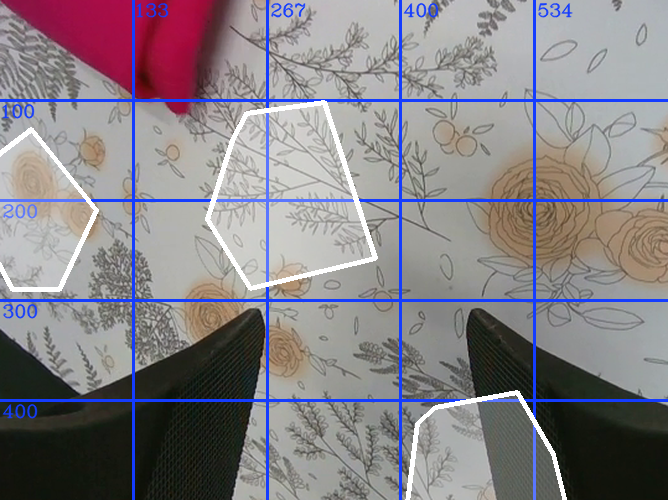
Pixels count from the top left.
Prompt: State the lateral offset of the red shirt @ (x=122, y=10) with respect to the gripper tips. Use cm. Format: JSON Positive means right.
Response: {"right_cm": -10.5}

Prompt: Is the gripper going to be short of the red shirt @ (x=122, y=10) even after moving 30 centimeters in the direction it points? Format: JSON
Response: {"answer": false}

